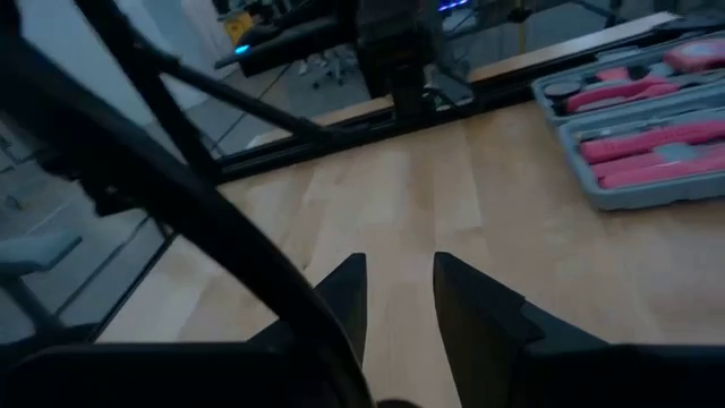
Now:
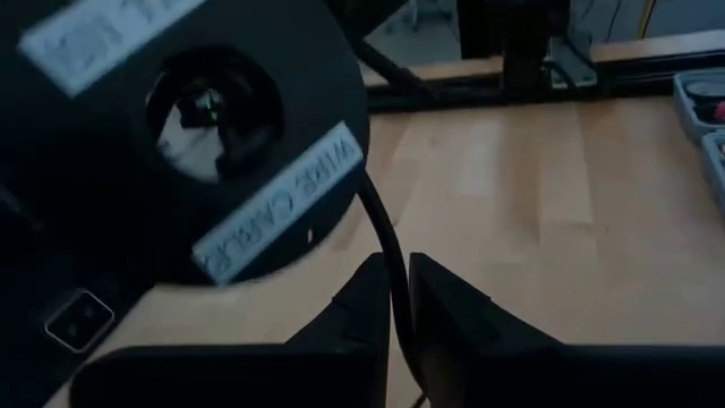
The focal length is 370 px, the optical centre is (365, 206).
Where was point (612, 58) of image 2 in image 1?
[485, 77]
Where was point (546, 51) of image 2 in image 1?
[425, 79]
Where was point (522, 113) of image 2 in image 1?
[417, 138]
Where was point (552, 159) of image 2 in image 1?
[444, 174]
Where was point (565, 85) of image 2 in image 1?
[448, 106]
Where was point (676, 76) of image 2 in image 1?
[535, 82]
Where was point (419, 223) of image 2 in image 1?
[328, 261]
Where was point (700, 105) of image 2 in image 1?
[556, 103]
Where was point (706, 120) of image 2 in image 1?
[561, 114]
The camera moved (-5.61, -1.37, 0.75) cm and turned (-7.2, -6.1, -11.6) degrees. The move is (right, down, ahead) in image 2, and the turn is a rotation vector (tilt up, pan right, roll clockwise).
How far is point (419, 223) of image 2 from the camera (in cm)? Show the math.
Same point in image 1: (328, 261)
Lens distortion: small
Without the rotation = (328, 261) rotated by (7.2, 6.1, 11.6) degrees = (362, 210)
Parallax in x = 362 − 419 = -57 px
Pixels from centre = 362 − 365 = -3 px
Depth = (focal length × move right − pixels from centre × move ahead) / parallax = (370 × (-5.61) − (-3) × 0.75) / (-57) = (-2075.7 − (-2.25)) / (-57) = -2073.45 / (-57) = 36.4 cm
